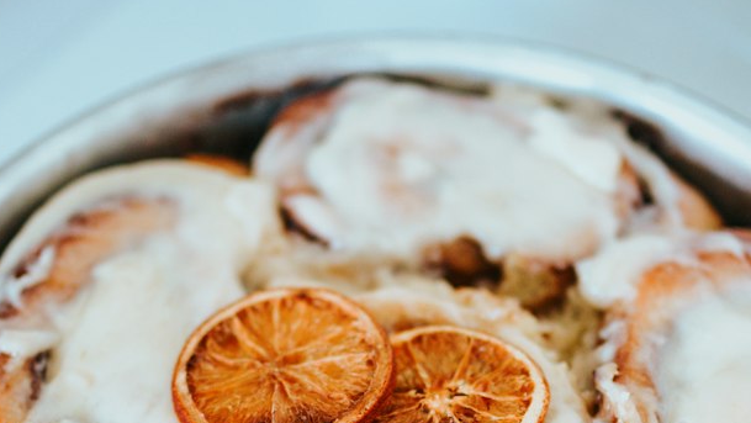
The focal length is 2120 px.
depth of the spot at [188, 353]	43.5 centimetres
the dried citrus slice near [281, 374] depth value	42.7 centimetres
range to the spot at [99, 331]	44.9 centimetres
